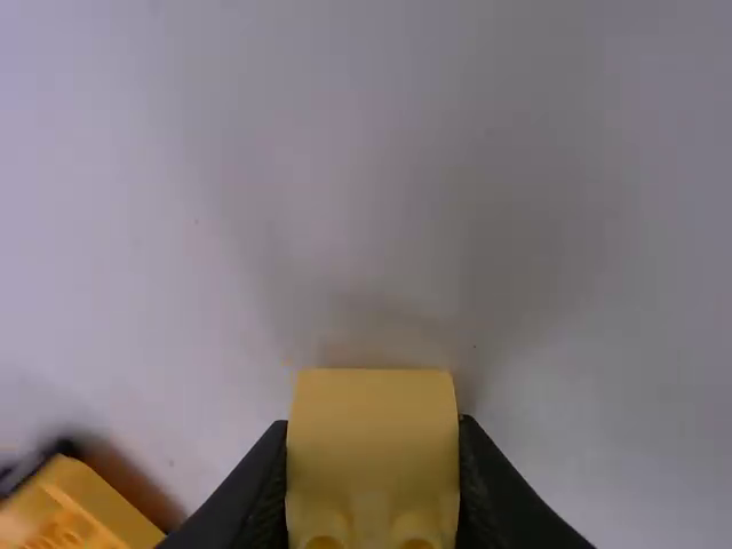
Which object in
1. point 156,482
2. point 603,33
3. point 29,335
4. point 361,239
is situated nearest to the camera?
point 603,33

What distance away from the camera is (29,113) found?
3.52 inches

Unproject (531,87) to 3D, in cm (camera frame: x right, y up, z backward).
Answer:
(2.4, 2.8, -6.4)

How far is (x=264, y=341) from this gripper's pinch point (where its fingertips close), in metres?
0.033

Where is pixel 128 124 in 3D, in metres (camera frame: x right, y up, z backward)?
(-0.045, 0.030, -0.085)

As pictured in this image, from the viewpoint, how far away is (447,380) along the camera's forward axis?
3.61 inches

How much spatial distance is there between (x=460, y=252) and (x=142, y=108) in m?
0.064

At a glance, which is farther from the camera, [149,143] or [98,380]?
[98,380]

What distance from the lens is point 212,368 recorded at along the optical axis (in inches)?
4.49

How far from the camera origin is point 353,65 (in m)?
0.069

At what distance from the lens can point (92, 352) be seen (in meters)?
0.124

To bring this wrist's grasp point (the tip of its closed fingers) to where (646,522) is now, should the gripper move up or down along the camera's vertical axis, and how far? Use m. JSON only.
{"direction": "down", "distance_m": 0.021}

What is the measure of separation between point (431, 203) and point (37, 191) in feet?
0.289

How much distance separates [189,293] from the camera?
0.337 ft

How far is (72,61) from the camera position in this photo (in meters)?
0.081

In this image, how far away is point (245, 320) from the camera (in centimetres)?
10.2

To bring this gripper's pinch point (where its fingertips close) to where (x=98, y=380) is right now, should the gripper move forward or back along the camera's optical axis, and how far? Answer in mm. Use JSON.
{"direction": "forward", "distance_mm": 35}

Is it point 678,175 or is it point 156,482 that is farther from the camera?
point 156,482

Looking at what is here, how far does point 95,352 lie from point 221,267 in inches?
2.24

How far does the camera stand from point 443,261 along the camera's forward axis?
0.082 metres

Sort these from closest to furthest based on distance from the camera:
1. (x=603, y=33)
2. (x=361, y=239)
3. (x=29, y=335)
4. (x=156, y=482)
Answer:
1. (x=603, y=33)
2. (x=361, y=239)
3. (x=29, y=335)
4. (x=156, y=482)

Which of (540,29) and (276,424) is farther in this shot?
(276,424)

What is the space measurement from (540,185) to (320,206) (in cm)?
3.8

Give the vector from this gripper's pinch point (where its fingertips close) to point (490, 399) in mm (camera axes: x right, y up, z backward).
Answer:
(25, 9, -1)

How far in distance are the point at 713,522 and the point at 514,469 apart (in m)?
0.063

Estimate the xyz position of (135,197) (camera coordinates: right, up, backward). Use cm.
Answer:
(-4.8, 1.7, -9.3)
